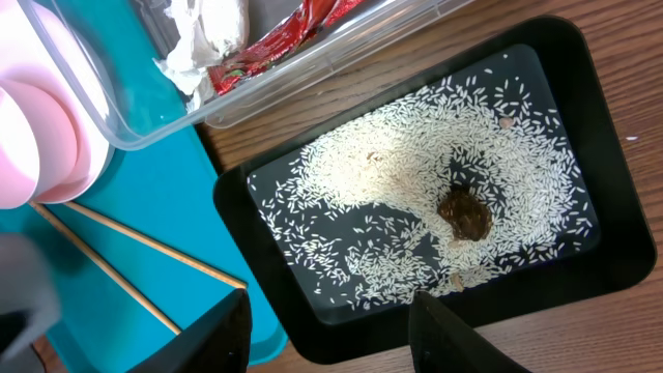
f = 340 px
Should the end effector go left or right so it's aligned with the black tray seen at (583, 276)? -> right
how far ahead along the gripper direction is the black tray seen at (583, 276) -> roughly 13.1 centimetres
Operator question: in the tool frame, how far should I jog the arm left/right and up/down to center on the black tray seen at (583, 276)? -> 19.3 centimetres to the right / 9.7 centimetres down
